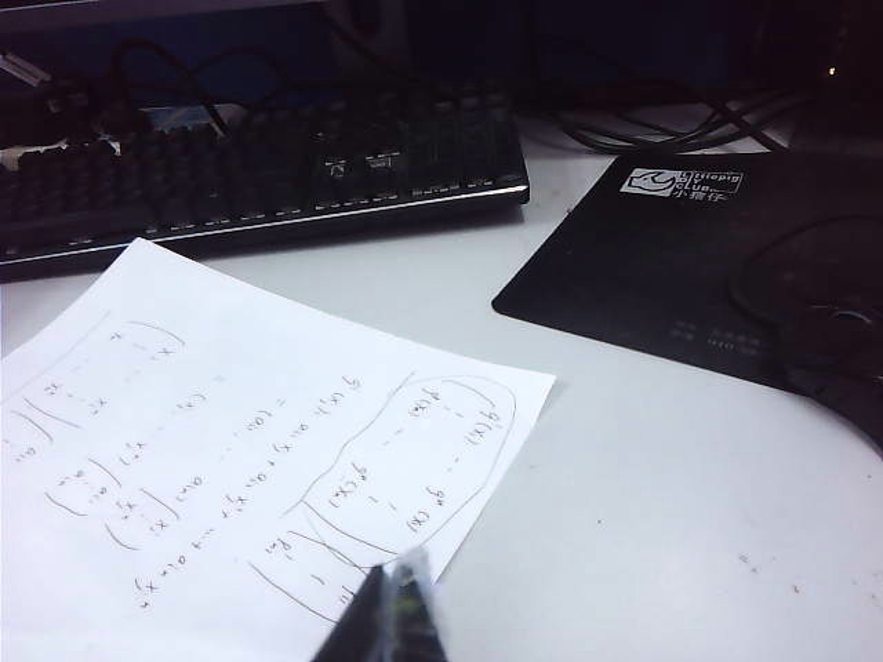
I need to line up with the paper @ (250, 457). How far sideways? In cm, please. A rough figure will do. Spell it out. left by eight centimetres
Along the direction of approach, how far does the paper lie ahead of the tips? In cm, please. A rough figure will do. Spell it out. fifteen centimetres
